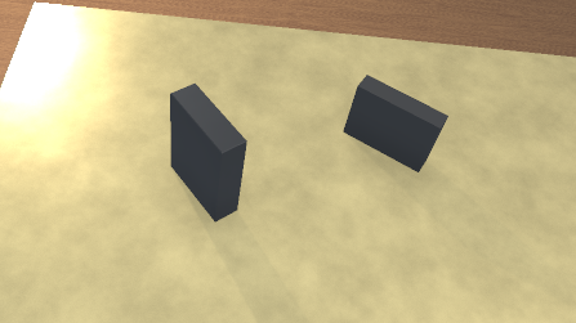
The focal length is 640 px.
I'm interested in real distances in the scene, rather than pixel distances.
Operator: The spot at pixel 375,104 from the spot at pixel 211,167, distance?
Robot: 0.220 meters
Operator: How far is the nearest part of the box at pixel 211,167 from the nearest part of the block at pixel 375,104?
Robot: 0.180 meters
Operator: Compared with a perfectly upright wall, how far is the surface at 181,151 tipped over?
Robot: 0 deg
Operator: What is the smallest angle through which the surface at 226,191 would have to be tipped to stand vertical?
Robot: 0 deg
